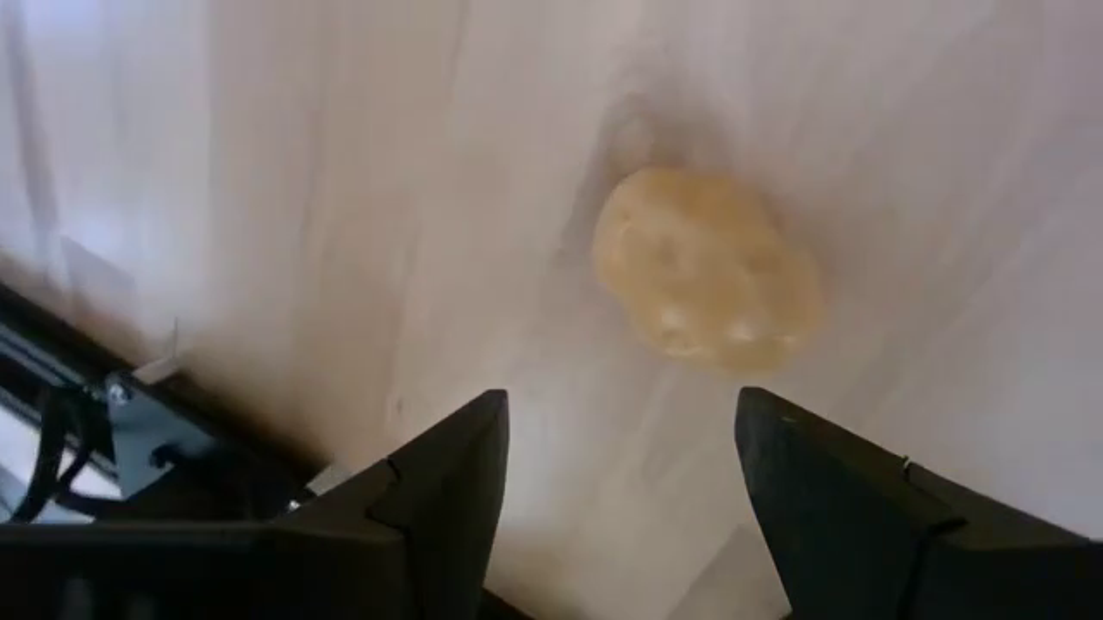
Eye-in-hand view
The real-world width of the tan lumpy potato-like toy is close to 4.0 centimetres.
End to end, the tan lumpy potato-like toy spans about 5.8 centimetres.
